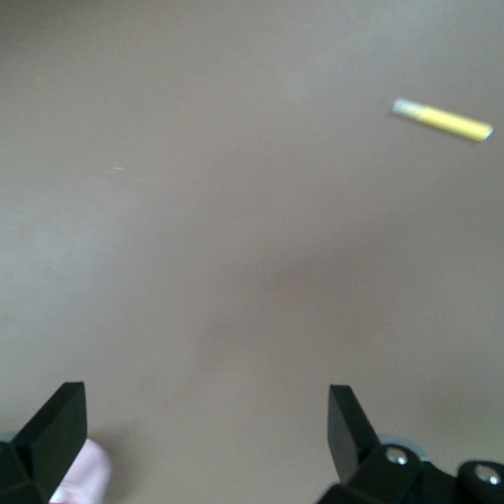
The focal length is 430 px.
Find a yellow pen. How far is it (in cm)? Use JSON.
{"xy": [457, 124], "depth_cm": 54.5}
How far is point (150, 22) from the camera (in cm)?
49.8
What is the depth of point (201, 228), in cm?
51.4
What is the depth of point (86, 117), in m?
0.492
